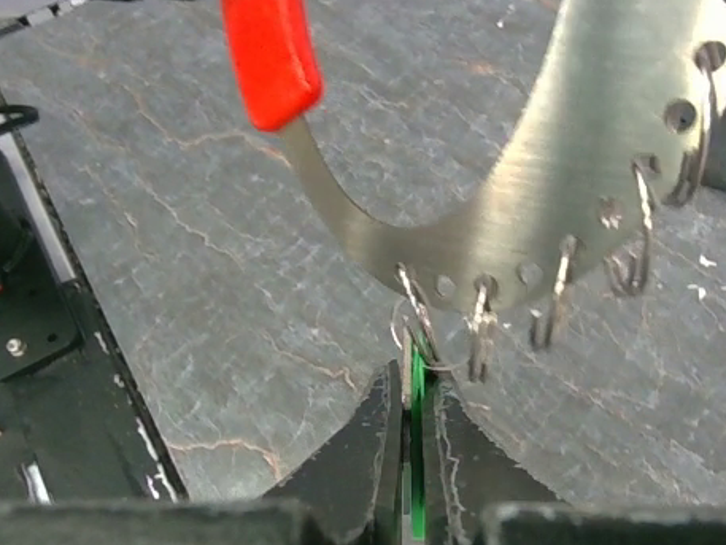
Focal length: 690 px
Question: Tell me if the spot at (628, 27) is nearer to the camera than 2.6in. True or false?
Answer: False.

Question: closer one? the spot at (706, 440) / the spot at (434, 450)
Answer: spot at (434, 450)

Question: What's the distance to the spot at (404, 134) from the camera position, in inches? Round it.
Answer: 20

Question: Is the spot at (13, 207) or the spot at (312, 72) the nearer one?
Answer: spot at (312, 72)

Question: Has the spot at (569, 339) got more than 12in of space between it and the camera? True or false?
Answer: True.

Question: The spot at (628, 27) and the spot at (13, 207): distance, in inches? Round it.
Answer: 19

Question: Distance between the spot at (434, 450) and the spot at (404, 134) please
Give it in inches. Round it.
Answer: 17

